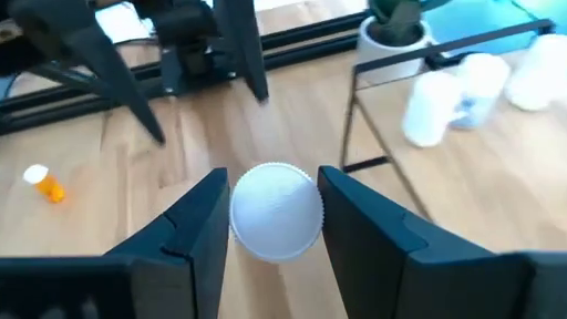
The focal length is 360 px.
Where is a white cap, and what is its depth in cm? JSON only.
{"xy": [277, 203], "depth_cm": 9.6}
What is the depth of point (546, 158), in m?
0.28
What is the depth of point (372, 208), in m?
0.08
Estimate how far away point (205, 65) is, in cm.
59.1
